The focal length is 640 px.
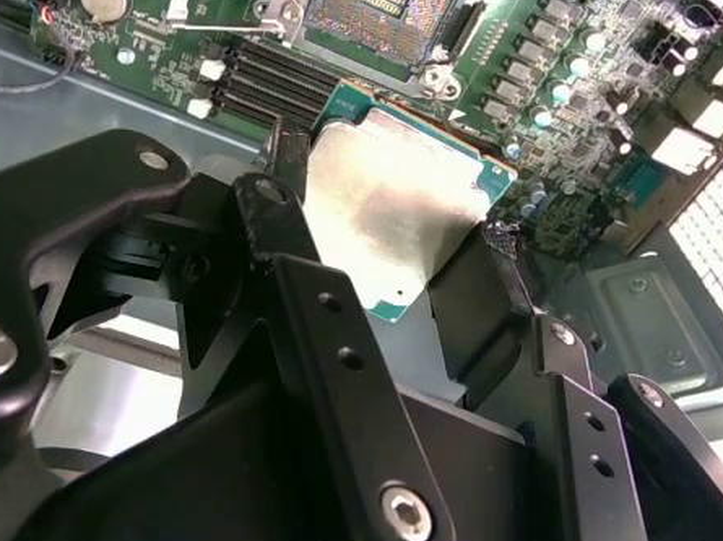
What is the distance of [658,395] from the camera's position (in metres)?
0.119

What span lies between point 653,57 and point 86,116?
0.257 m

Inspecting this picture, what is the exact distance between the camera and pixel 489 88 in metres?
0.301

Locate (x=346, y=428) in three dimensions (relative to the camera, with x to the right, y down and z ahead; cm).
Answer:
(-0.2, 1.7, 7.1)

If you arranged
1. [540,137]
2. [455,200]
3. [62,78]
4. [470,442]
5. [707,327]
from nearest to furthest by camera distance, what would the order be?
1. [470,442]
2. [455,200]
3. [707,327]
4. [62,78]
5. [540,137]

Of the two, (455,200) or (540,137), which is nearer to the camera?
(455,200)

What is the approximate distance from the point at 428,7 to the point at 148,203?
21.7cm

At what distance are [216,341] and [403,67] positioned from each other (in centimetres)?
22.4

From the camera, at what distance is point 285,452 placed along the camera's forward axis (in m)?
0.075

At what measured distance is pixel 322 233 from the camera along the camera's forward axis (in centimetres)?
14.6

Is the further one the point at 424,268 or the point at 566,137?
the point at 566,137

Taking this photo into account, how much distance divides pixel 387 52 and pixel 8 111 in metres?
0.165

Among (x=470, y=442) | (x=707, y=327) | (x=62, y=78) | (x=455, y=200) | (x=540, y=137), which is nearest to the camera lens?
(x=470, y=442)

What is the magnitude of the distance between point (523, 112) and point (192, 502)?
28.0 centimetres

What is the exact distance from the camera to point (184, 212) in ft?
0.349

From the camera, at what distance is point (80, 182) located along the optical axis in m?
0.090

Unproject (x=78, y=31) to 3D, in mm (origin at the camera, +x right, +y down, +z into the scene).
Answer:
(-130, -110, 284)

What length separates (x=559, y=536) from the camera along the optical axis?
7.7 cm

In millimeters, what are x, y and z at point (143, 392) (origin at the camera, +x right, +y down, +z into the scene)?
(-133, 74, 393)

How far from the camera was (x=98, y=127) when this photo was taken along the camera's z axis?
27.5 centimetres

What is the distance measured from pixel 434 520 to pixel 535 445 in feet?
0.113

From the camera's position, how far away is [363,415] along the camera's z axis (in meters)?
0.073

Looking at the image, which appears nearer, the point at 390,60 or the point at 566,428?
the point at 566,428
